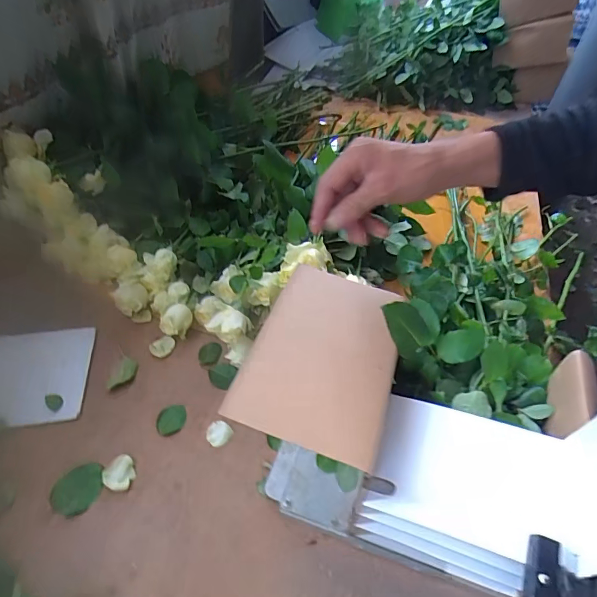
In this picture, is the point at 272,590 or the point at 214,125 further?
the point at 214,125

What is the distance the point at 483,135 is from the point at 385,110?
3.089 feet

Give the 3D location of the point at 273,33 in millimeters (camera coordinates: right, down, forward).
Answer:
(-81, -849, 1339)

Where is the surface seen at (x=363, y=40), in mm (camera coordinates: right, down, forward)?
(199, -790, 1279)

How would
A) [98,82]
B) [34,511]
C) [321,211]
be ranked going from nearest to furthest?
[321,211] → [34,511] → [98,82]

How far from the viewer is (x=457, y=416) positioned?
0.433 meters

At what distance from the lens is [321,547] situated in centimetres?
46.5

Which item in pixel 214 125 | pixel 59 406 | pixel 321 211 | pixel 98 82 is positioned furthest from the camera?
pixel 214 125

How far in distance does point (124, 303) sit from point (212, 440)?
0.259 meters

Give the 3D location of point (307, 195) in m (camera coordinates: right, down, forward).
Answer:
(0.015, -0.176, 0.718)

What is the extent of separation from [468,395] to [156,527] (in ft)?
1.239

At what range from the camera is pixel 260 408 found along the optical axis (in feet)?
1.203

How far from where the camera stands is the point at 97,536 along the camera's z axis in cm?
46.2

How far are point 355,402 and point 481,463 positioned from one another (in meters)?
0.153

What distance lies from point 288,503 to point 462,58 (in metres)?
1.283

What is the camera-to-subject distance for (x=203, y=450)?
0.536 meters

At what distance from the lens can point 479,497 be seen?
418mm

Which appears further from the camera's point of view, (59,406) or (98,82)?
(98,82)

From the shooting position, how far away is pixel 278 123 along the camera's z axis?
0.995 metres

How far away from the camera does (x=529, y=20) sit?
1.200m

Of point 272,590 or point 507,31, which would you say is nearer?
point 272,590

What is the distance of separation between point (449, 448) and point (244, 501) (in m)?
0.245

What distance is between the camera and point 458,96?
1.269 meters
